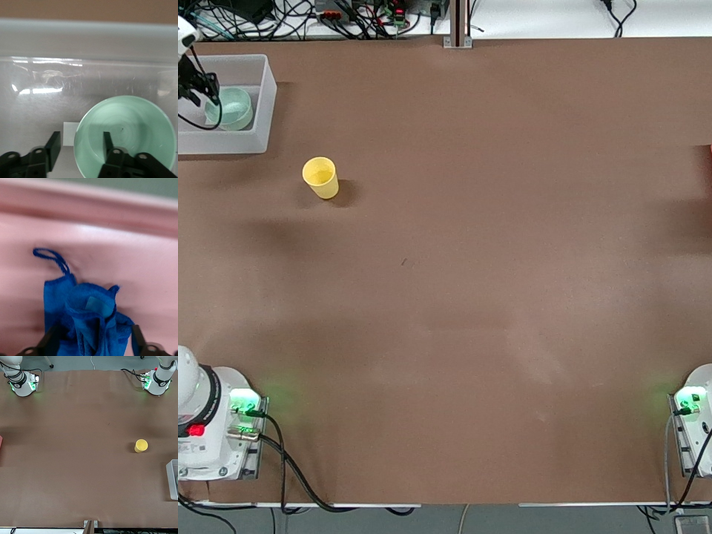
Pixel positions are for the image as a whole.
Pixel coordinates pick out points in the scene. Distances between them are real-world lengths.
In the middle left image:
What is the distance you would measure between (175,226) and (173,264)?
44 millimetres

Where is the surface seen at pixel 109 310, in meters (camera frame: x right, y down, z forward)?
(0.020, 0.043, 0.163)

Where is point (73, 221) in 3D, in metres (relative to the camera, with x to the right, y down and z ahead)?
(-0.017, -0.051, 0.190)

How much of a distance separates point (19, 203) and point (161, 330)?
23.3 centimetres

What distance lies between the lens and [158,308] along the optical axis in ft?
0.667

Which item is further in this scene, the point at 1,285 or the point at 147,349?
the point at 1,285

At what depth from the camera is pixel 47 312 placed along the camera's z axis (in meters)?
0.209

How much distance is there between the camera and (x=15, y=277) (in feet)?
0.685

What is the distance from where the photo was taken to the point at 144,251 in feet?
0.626

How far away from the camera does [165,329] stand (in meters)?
0.208

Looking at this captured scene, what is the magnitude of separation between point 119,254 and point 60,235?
0.072 m

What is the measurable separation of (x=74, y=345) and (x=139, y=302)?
0.307 ft

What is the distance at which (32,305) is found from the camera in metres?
0.215

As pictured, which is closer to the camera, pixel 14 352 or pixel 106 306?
pixel 106 306

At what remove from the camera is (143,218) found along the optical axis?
0.185 metres

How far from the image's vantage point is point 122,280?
0.655ft

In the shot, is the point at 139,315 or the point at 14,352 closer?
the point at 139,315
